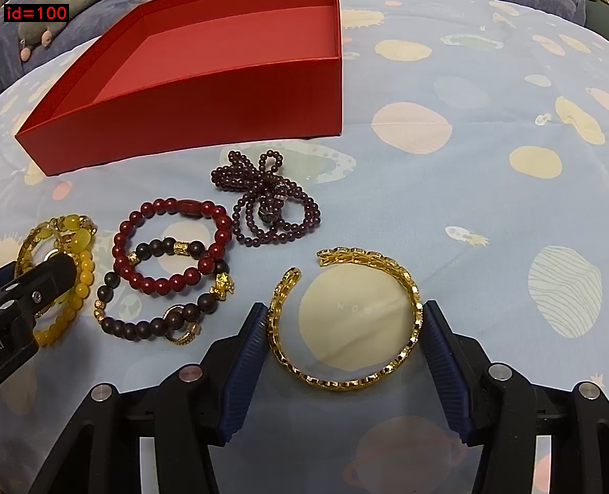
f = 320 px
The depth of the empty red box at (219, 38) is 26.6 centimetres.
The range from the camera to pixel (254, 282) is 13.6 centimetres.
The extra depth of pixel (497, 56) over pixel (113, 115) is 6.2 centimetres.
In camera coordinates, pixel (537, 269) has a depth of 11.9 centimetres.
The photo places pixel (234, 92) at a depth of 14.6 centimetres.
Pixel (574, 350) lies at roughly 9.8 centimetres from the camera.
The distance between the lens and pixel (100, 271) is 14.8 centimetres.
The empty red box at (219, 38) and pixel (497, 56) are 26.8 centimetres apart.
